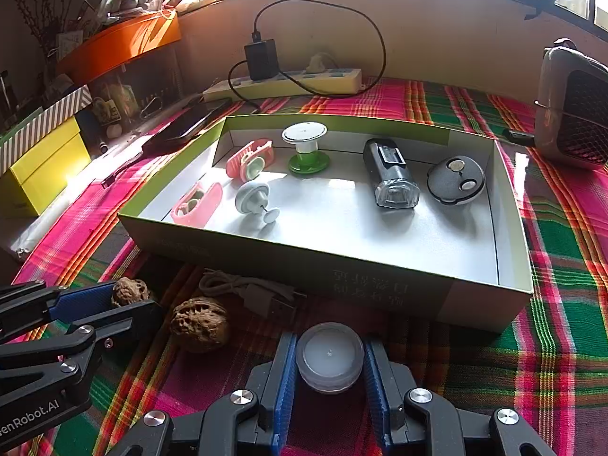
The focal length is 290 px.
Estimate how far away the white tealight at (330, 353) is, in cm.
11.7
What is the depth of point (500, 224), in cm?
15.5
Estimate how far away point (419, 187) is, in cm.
19.8
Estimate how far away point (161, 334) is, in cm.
14.0
